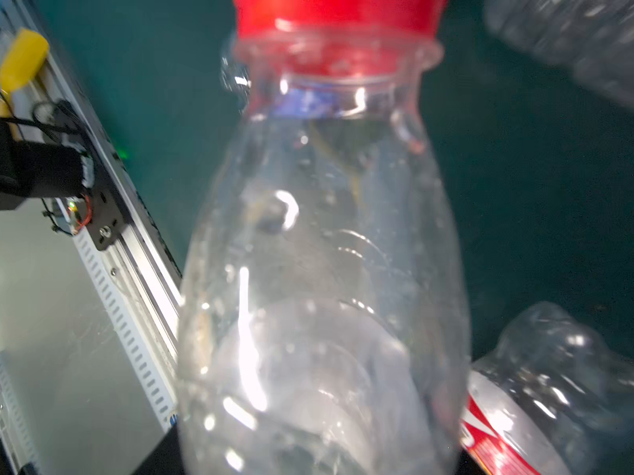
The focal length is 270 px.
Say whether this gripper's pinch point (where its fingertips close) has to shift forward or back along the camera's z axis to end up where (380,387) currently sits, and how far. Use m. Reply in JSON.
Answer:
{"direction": "back", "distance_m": 0.017}

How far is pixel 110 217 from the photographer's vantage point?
30.7 centimetres

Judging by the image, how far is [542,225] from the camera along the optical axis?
0.613 ft

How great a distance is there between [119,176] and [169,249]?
0.363ft

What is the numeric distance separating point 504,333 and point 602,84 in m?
0.156

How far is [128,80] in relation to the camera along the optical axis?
0.286 m

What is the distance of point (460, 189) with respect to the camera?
198mm

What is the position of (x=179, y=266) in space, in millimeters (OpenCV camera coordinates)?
(-158, 30, 295)

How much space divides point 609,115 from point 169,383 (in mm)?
446

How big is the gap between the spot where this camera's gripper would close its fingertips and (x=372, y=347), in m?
0.071

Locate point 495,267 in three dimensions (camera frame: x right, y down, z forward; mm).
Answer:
(123, 19, 198)

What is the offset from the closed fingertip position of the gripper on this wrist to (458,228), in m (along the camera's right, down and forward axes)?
(0.110, -0.050, 0.105)

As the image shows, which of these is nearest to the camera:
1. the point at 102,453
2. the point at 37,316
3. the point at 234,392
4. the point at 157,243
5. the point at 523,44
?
the point at 234,392

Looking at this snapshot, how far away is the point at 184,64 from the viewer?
25.8 cm

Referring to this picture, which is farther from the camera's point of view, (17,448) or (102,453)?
(17,448)

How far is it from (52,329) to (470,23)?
62.4 cm

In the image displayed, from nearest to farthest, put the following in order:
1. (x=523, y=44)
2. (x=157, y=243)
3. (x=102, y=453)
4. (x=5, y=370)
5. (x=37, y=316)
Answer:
1. (x=523, y=44)
2. (x=157, y=243)
3. (x=102, y=453)
4. (x=37, y=316)
5. (x=5, y=370)

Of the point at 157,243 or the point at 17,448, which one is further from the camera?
the point at 17,448

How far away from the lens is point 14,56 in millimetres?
331

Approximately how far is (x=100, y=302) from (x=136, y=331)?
0.245 feet

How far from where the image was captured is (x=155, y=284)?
0.309m

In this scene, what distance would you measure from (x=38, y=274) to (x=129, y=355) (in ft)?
0.746

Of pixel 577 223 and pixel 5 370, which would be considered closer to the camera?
pixel 577 223

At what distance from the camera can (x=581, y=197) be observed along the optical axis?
7.03 inches

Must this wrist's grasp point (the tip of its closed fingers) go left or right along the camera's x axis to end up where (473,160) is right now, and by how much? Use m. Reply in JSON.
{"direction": "right", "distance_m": 0.117}

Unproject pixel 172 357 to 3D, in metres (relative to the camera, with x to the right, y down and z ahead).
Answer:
(-0.172, 0.132, 0.313)

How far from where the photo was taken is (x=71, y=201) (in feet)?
1.087
